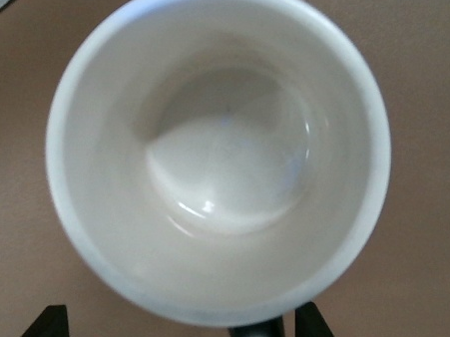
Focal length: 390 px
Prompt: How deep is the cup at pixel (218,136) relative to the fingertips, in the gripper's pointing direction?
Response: ~3.9 centimetres

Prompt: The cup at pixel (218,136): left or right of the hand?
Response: right

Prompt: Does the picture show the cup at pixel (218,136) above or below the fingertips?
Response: above

